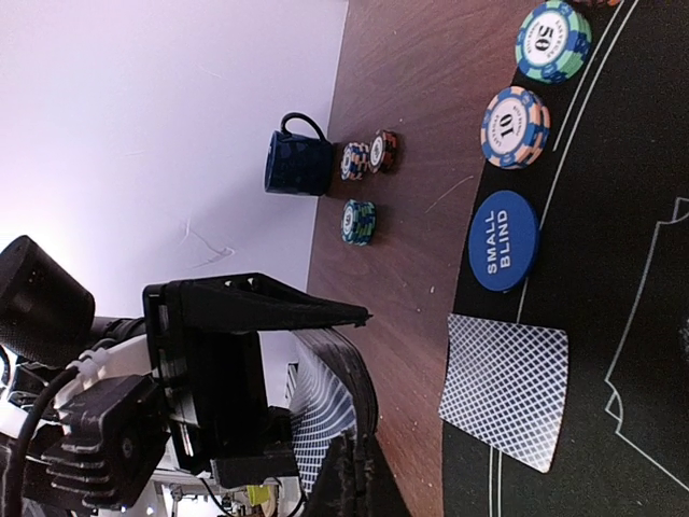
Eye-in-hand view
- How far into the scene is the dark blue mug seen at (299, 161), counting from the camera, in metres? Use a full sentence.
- The range from the camera to the dark blue mug seen at (299, 161) is 0.475m.
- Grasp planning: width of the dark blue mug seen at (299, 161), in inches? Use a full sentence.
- The true width of the dark blue mug seen at (299, 161) is 3.4in.
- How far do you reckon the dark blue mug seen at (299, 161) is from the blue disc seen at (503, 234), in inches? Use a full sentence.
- The distance of the dark blue mug seen at (299, 161) from the blue disc seen at (503, 234) is about 14.2in.
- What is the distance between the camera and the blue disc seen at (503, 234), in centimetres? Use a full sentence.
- The camera sees the blue disc seen at (503, 234) at a depth of 16.3cm.
